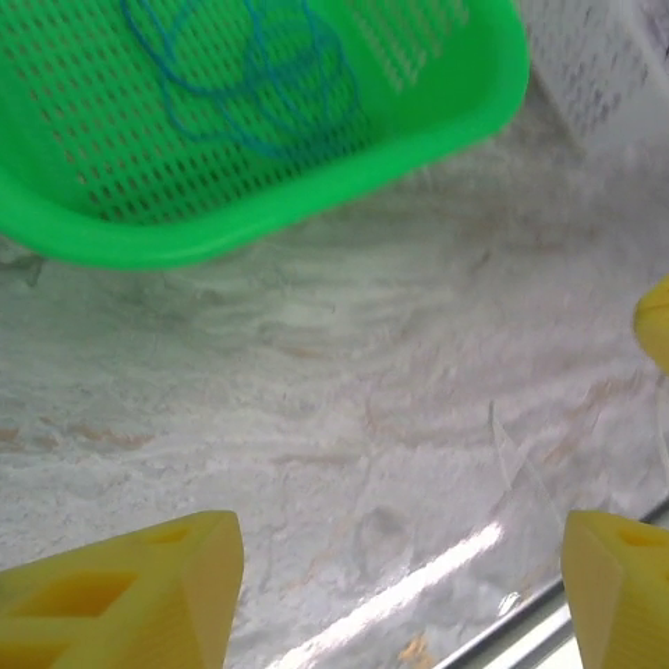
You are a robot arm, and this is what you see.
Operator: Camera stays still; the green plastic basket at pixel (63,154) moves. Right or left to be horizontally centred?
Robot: right
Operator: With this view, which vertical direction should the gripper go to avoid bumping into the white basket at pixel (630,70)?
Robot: down
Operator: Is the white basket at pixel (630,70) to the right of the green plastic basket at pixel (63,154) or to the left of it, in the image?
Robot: right
